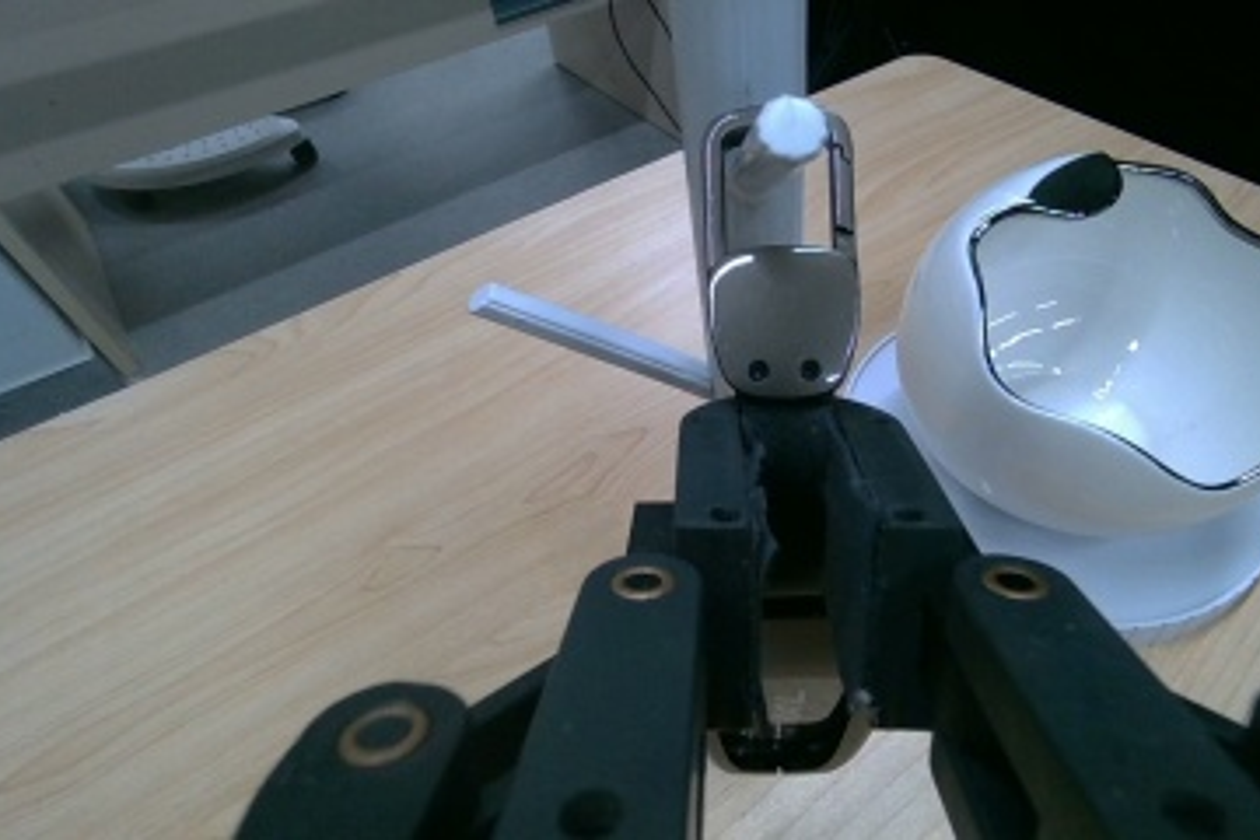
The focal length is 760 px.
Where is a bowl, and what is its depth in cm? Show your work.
Position in the image: (1114, 351)
Endpoints: (991, 504), (1220, 208)
Size in the image = sqrt((1220 - 991)**2 + (504 - 208)**2) = 374 px
True size ~ 13.6 cm
Depth = focal length * true size / size in the image = 760 * 13.6 / 374 = 27.6 cm
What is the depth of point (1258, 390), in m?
0.258
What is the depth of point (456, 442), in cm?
33.9
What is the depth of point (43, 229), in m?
1.219
